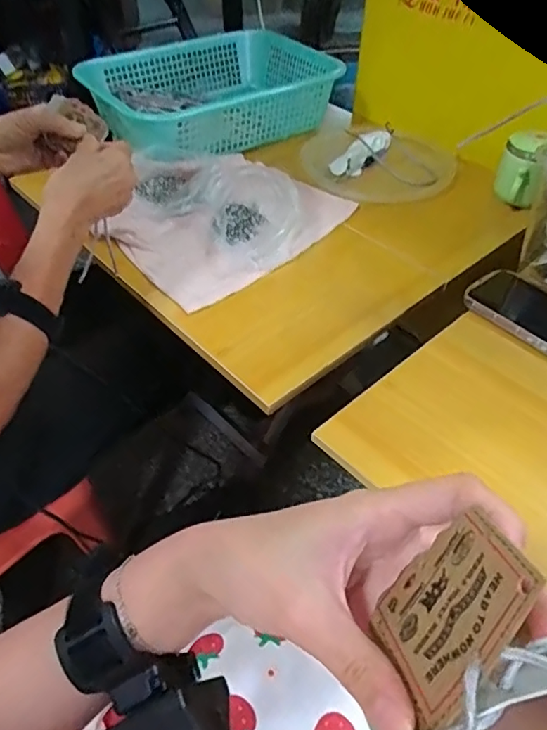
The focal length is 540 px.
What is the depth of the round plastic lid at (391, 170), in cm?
88.4
